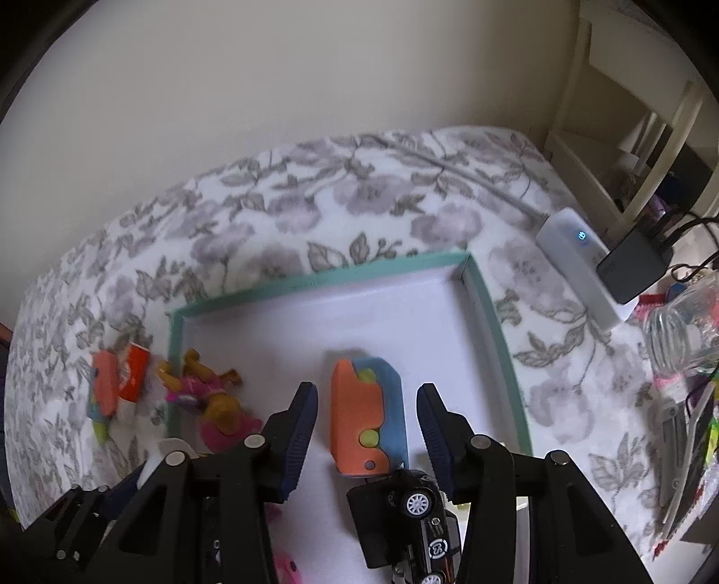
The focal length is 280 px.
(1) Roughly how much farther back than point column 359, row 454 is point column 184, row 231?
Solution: 12.8 cm.
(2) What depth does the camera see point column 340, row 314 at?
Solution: 20.0 cm.
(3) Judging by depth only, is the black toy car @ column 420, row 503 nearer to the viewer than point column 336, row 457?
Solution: Yep.
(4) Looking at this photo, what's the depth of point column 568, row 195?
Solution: 24.6 cm.
